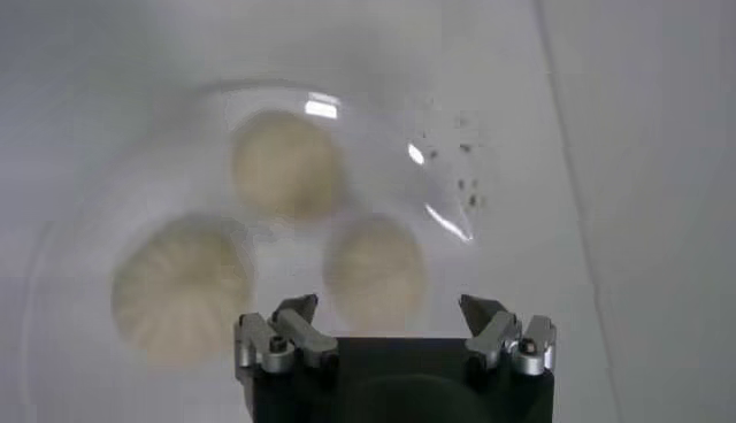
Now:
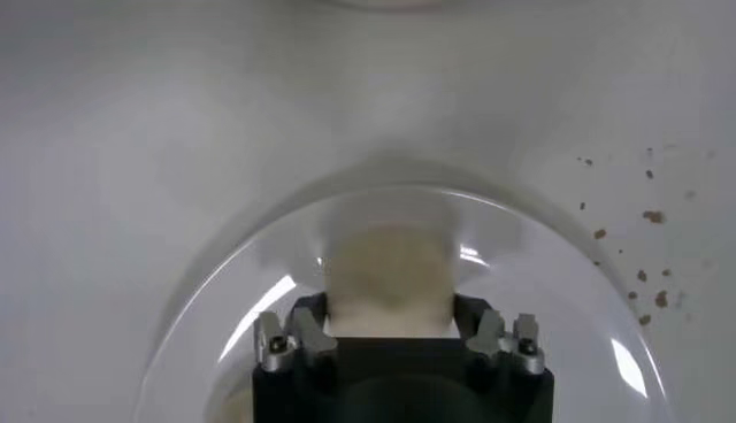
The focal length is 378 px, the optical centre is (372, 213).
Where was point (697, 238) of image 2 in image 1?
[503, 144]
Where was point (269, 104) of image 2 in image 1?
out of view
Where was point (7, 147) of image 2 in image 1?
out of view
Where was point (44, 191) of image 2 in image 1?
out of view
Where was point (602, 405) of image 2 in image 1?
[441, 247]
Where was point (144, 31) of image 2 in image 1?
out of view
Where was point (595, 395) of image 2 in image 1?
[437, 240]
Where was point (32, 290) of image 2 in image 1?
out of view
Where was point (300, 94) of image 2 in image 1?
out of view
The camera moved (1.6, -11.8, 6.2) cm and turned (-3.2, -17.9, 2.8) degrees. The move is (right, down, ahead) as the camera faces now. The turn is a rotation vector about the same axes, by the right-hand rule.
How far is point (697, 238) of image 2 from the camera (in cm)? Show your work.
Match in image 1: (503, 144)
Lens distortion: small
With the camera's turn undone = (503, 144) rotated by (3.2, 17.9, -2.8) degrees = (655, 96)
Shift in y = 96 - 238 = -142 px
Pixels from centre = 96 - 213 = -117 px
Depth = (focal length × move down - pixels from centre × move ahead) / shift = (378 × (-11.8) - (-117) × 6.2) / (-142) = (-4460.4 - (-725.4)) / (-142) = -3735 / (-142) = 26.3 cm
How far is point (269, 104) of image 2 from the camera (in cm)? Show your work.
Match in image 1: out of view, so can't triangulate
Estimated depth ≈ 25.5 cm
